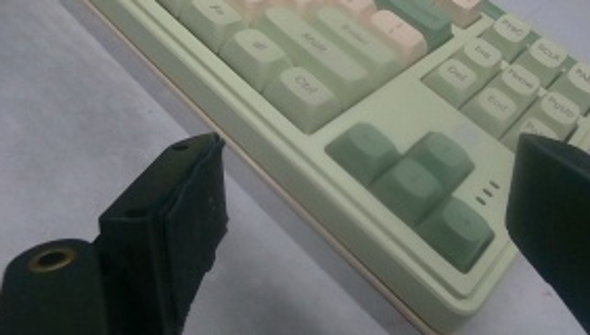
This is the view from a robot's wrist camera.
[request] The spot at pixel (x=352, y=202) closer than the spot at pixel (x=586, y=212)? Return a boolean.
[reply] False
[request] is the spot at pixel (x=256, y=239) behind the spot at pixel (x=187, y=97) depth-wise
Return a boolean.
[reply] False
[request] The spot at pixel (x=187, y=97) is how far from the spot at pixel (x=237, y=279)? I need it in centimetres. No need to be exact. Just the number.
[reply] 7
